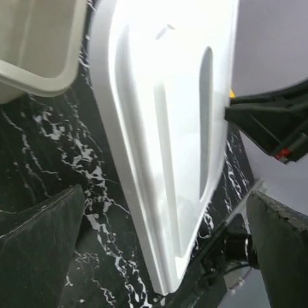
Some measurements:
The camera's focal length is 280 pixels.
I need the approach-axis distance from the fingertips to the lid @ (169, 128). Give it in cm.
Roughly 3.8 centimeters ahead of the tips.

